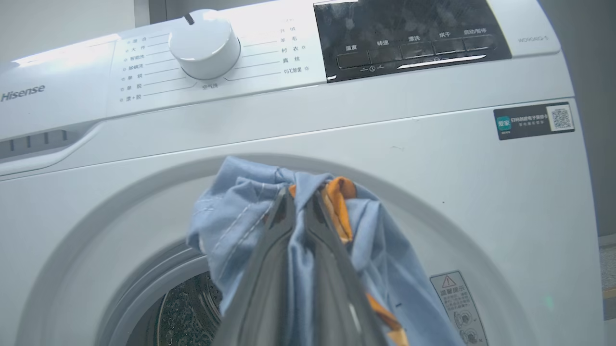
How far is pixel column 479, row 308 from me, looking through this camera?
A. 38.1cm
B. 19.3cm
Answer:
B.
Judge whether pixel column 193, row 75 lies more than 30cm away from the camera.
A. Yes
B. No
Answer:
B.
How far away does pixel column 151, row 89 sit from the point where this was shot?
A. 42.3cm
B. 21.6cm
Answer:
B.
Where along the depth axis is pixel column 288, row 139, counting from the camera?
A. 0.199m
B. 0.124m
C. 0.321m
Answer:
A.
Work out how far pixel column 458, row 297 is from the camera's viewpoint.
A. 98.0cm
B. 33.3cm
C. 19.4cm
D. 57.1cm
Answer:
C.
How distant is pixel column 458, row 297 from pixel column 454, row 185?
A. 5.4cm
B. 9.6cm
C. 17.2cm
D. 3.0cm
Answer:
B.
